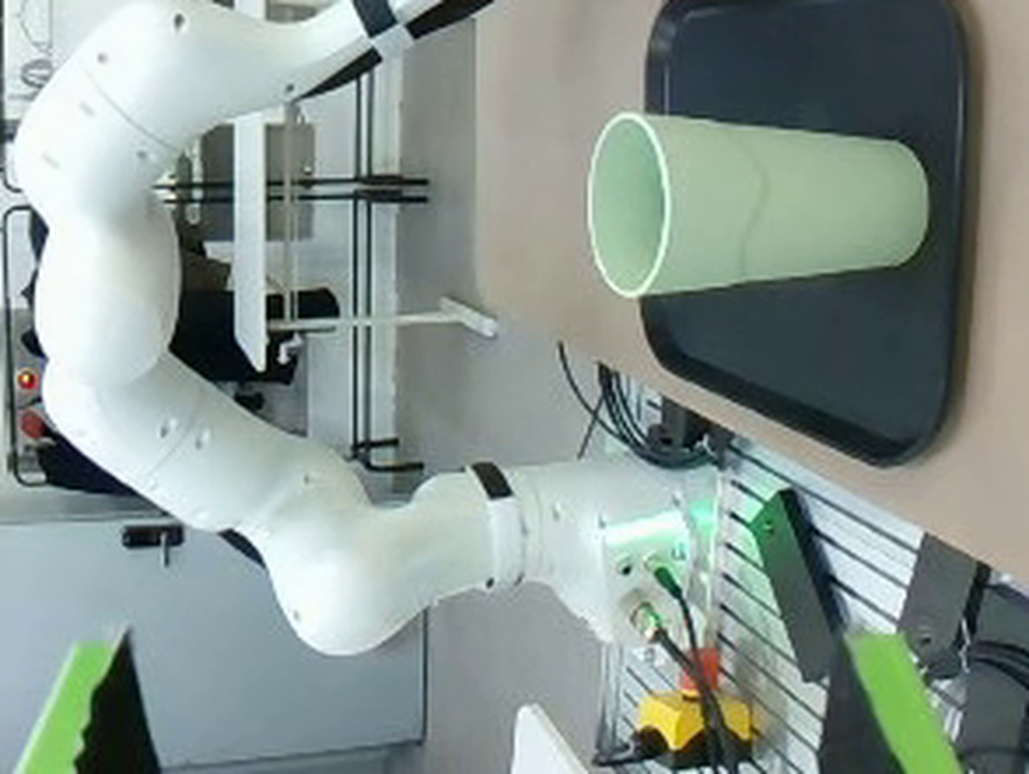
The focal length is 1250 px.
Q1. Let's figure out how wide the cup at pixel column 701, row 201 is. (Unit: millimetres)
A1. Approximately 72 millimetres

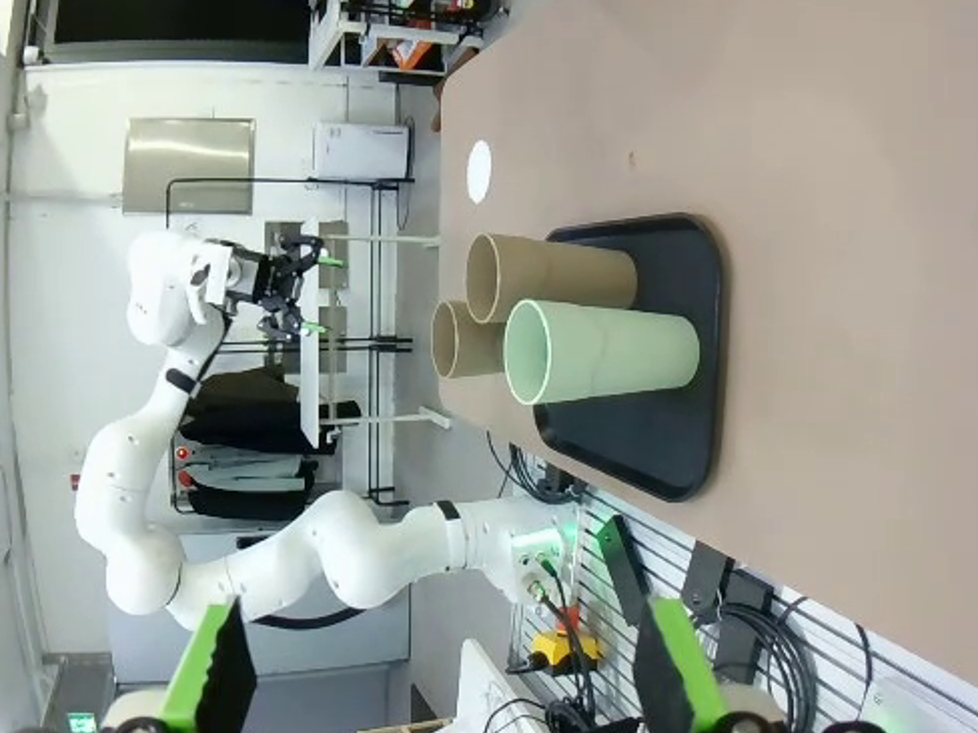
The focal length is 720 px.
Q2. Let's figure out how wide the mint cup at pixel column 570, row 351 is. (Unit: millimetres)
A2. Approximately 72 millimetres

